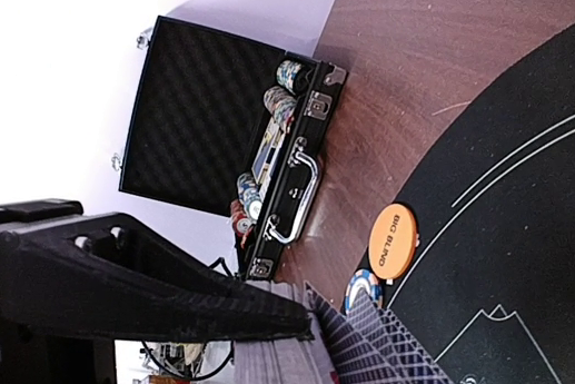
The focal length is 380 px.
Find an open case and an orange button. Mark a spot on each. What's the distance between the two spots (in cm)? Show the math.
Open case: pixel (206, 112), depth: about 56.2 cm
Orange button: pixel (392, 243), depth: about 23.5 cm
Gap in the image plane: about 29.5 cm
Depth gap = 56.2 - 23.5 = 32.7 cm
Straight-line distance = sqrt(gap in the image plane^2 + depth gap^2) = sqrt(29.5^2 + 32.7^2) = 44.0 cm
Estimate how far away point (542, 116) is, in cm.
14.0
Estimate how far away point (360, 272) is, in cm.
26.1
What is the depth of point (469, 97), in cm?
19.2
